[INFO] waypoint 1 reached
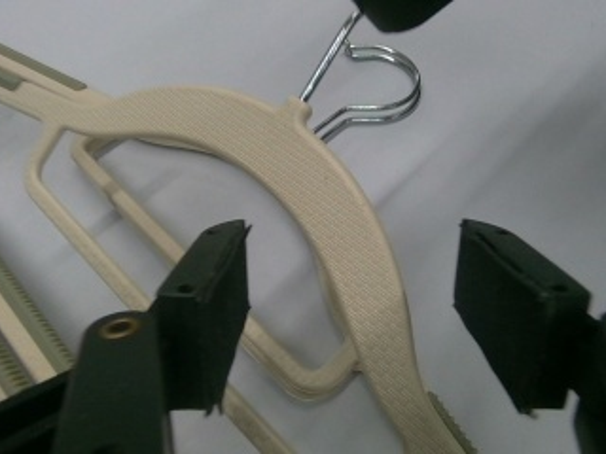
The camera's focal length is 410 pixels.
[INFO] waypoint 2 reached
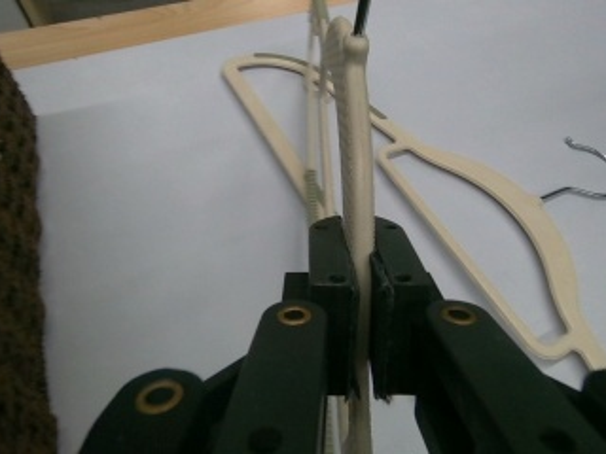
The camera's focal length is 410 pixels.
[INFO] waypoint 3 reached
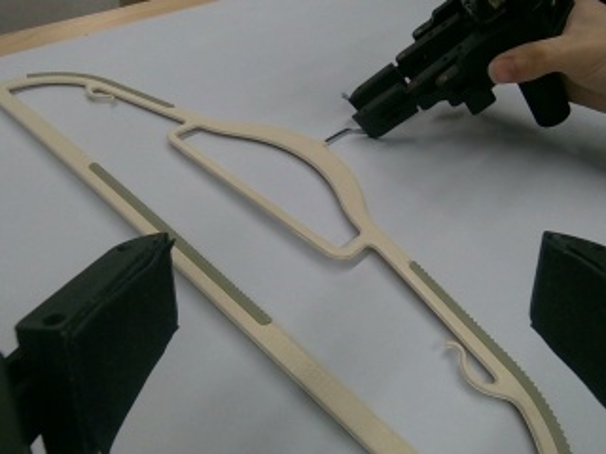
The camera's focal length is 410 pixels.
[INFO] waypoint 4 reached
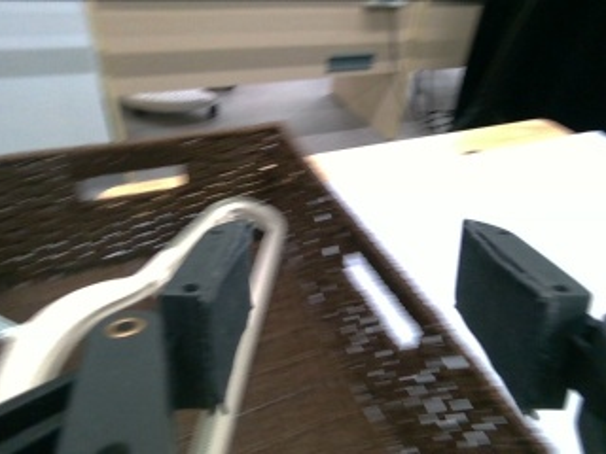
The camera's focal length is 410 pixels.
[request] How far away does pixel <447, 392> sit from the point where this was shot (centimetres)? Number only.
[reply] 20.6
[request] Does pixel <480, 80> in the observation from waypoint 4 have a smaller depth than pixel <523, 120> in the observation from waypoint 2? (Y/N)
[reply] N
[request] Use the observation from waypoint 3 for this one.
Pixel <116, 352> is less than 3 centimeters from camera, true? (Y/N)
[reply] N
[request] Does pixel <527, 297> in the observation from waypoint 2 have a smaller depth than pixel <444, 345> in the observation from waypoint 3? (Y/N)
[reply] N
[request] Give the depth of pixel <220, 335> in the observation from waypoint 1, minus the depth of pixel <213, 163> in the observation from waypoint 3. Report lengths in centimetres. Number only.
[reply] -18.3
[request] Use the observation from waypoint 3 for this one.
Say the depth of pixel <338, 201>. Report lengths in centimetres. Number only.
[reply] 24.7
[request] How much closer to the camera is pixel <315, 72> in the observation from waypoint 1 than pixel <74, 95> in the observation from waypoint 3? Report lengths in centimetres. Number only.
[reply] 10.4
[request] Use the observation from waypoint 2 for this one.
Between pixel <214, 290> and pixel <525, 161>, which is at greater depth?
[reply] pixel <525, 161>
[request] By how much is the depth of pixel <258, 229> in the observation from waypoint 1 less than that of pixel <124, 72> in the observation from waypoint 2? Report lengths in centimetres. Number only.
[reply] 14.3
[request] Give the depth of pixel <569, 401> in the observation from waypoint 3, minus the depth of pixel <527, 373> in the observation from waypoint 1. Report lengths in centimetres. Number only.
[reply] 9.8
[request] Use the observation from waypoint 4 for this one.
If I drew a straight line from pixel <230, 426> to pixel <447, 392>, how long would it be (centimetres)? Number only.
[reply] 14.5
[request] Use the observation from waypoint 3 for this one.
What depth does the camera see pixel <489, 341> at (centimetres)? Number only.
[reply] 18.6
